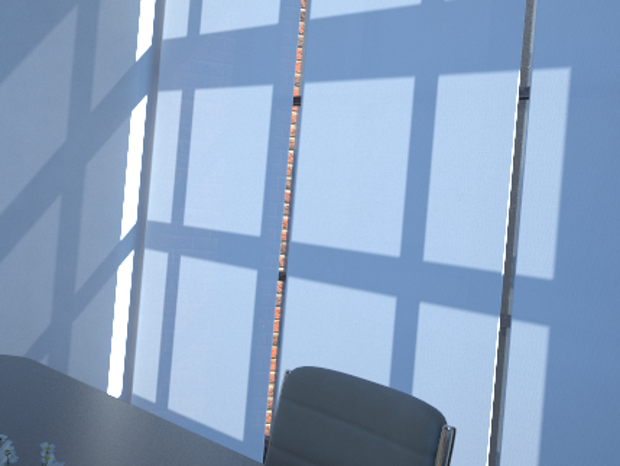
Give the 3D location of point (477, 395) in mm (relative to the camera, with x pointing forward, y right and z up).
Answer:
(4106, 511, -501)

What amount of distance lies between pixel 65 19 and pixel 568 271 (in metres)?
3.03

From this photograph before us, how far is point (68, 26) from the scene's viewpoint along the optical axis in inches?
233

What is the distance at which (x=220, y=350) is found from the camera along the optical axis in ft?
17.9

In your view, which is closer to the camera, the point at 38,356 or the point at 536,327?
the point at 536,327

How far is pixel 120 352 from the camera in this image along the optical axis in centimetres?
620

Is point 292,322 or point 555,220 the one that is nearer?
point 555,220

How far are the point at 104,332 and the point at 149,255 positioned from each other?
0.44 meters

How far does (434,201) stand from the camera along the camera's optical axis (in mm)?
4328

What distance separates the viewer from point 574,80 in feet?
12.6

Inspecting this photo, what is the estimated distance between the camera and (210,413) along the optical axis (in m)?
5.49

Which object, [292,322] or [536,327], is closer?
[536,327]

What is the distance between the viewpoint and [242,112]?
5413 millimetres

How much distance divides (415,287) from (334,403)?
1.99 meters

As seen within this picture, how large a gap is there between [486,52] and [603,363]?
3.50 ft

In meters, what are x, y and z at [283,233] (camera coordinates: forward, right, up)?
(6.13, -0.13, 0.00)

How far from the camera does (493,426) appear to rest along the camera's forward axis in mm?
4874

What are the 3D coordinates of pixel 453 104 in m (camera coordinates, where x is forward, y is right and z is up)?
(4.27, 0.46, 0.42)

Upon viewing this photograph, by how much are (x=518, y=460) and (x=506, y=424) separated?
112 millimetres

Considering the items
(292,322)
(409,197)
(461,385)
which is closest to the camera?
(461,385)

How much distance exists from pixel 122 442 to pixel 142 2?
426 centimetres

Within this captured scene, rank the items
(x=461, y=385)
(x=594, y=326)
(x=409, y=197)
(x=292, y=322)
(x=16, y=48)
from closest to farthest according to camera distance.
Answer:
(x=594, y=326) → (x=461, y=385) → (x=409, y=197) → (x=292, y=322) → (x=16, y=48)

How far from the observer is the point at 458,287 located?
13.8 ft
